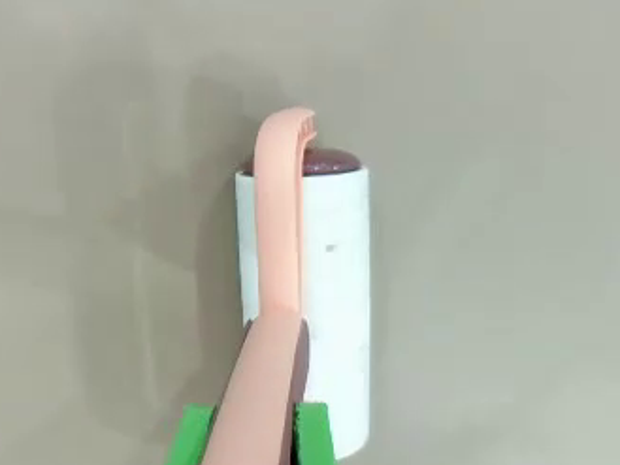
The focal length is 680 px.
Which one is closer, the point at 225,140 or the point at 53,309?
the point at 53,309

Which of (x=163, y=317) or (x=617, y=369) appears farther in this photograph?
(x=617, y=369)

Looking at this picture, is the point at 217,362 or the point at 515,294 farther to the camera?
the point at 515,294

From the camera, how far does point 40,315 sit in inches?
8.48

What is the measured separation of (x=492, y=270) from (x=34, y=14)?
8.93 inches

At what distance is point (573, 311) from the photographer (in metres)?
0.355

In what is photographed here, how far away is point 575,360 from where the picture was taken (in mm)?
363

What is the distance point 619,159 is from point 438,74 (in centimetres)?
14.2

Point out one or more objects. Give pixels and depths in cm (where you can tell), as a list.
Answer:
- roller [313,270]
- table [16,81]: 19.9 cm

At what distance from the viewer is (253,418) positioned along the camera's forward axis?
0.441 ft

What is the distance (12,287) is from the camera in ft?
0.686

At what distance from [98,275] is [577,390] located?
0.923 feet

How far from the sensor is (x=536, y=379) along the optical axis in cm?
34.8

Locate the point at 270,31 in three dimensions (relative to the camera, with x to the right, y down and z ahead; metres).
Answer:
(-0.013, -0.073, 0.241)

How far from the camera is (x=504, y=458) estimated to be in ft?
1.136

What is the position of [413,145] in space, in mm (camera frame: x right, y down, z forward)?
(43, -36, 281)

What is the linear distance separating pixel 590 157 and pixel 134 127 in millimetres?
240

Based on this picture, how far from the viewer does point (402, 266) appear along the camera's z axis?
0.945 ft
